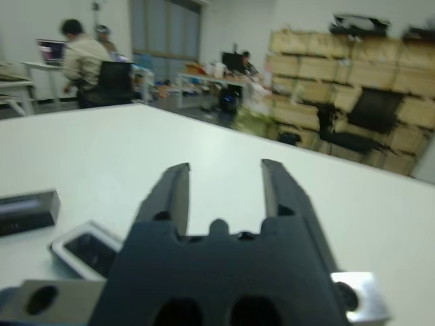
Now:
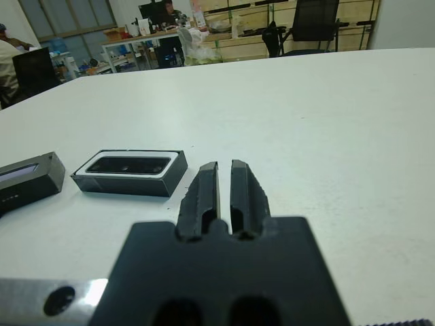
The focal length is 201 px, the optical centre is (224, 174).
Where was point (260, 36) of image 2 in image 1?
[316, 109]
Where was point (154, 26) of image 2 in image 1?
[227, 71]
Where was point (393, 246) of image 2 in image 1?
out of view
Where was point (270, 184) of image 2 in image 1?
out of view
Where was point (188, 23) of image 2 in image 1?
[257, 78]
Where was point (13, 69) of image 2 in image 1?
[98, 70]
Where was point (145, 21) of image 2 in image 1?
[222, 66]
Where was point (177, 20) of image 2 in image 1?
[248, 72]
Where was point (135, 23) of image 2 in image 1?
[213, 65]
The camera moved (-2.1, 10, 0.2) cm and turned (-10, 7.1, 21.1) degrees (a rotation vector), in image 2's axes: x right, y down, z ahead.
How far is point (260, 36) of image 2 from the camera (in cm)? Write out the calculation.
Same point in image 1: (316, 109)
Lens distortion: small
With the camera's turn undone = (316, 109) rotated by (10, -7.1, -21.1) degrees = (258, 45)
Parallax in y = 45 − 36 = 9 px, too small to triangulate
Depth by eye ≈ 212.6 cm
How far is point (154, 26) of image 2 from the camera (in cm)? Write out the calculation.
Same point in image 1: (227, 71)
Lens distortion: small
With the camera's turn undone = (227, 71) rotated by (10, -7.1, -21.1) degrees = (152, 32)
Parallax in y = 32 − 26 = 6 px, too small to triangulate
Depth by eye ≈ 317.6 cm
